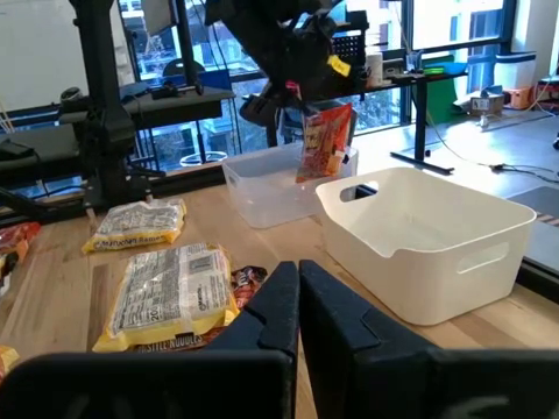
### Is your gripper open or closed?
Your gripper is closed, with its two black fingers together.

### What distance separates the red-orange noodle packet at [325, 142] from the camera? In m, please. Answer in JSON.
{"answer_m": 0.594}

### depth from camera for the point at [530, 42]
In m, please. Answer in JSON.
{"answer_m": 4.710}

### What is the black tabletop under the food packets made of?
The tabletop isn't black; it's light brown and looks like wood.

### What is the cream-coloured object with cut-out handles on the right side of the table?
A plastic storage bin

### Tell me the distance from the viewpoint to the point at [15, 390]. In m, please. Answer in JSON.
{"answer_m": 0.035}

